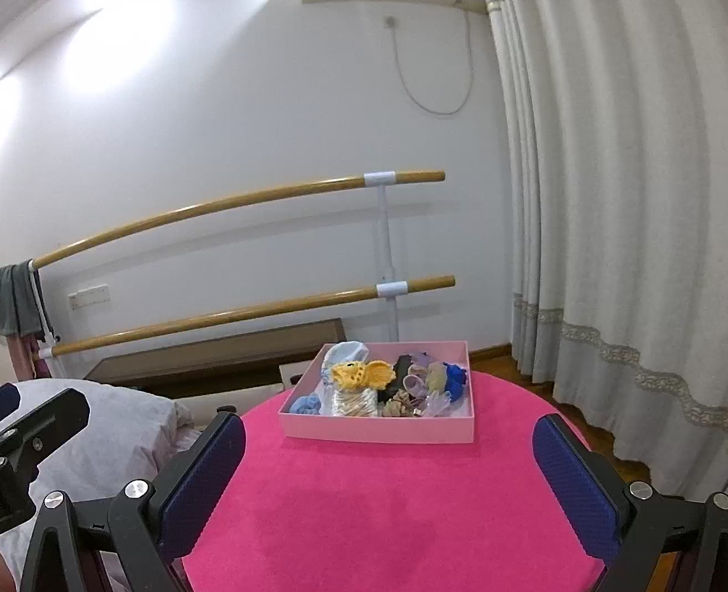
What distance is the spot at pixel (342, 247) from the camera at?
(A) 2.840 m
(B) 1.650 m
B
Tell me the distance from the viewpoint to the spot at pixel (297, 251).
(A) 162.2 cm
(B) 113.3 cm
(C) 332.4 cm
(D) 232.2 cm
A
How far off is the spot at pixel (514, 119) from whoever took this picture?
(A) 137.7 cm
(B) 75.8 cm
A
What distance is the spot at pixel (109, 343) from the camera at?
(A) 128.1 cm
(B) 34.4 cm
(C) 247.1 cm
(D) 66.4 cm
A
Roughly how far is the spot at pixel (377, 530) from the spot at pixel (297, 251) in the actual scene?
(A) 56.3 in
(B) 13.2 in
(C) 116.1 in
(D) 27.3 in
A
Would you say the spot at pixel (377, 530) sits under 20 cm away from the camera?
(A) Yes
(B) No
B
